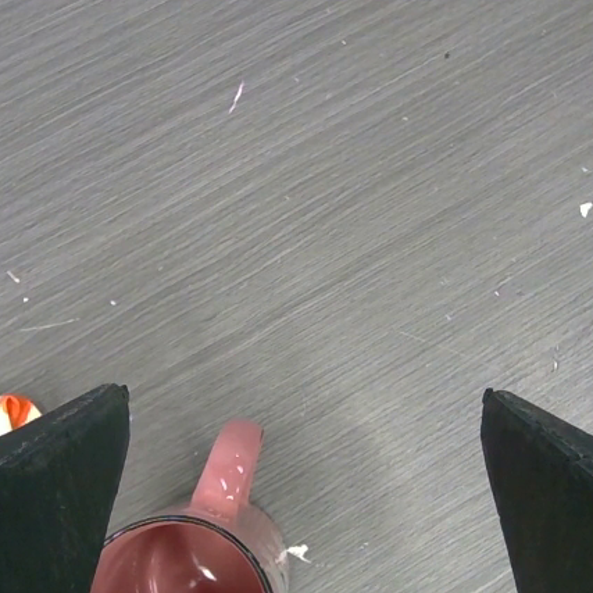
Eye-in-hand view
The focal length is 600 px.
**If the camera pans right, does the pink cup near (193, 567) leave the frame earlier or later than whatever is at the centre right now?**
earlier

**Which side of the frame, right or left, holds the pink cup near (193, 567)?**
left

